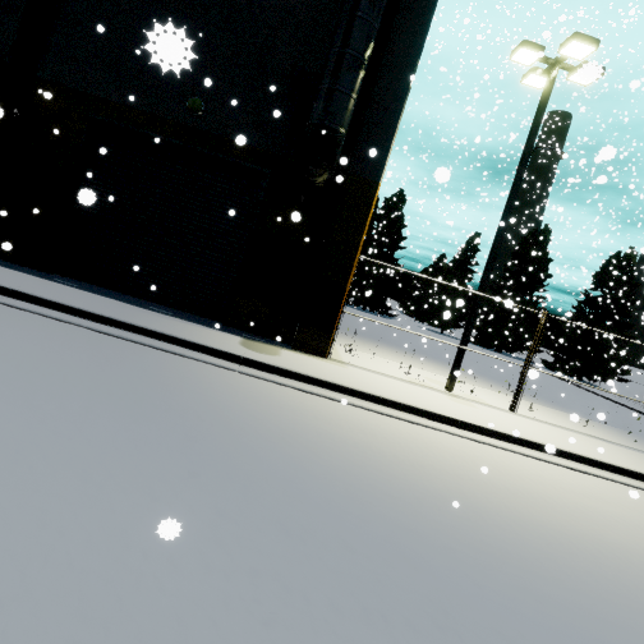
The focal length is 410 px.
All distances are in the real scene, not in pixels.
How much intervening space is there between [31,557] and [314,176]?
8.54 meters

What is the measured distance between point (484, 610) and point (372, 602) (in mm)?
1143

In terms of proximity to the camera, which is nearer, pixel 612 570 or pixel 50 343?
pixel 612 570

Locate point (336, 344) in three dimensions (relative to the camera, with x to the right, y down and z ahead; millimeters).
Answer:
(532, 779, 15420)

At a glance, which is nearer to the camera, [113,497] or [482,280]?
[113,497]

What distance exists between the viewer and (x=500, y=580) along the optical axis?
4.40 meters

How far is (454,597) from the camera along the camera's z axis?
3911 millimetres

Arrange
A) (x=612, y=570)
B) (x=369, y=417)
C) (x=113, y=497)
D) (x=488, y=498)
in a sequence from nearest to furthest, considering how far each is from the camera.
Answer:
(x=113, y=497), (x=612, y=570), (x=488, y=498), (x=369, y=417)

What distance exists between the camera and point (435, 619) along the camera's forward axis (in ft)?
11.8

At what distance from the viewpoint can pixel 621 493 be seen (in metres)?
8.73

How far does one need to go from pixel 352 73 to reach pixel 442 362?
14484mm

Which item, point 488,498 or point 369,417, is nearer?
point 488,498

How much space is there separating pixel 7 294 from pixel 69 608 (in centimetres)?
793

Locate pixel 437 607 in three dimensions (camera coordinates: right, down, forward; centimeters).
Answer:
(98, 242, 372)

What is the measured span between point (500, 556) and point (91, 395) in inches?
210

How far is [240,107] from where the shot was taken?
1064cm

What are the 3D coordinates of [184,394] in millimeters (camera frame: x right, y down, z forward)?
(-2170, 1113, 6467)

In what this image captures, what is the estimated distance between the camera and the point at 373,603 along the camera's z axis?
350cm

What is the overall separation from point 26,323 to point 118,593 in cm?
629

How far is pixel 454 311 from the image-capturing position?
142 feet

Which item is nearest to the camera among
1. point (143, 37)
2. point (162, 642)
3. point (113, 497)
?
point (162, 642)

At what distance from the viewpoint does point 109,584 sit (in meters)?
2.86

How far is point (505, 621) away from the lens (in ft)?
12.6
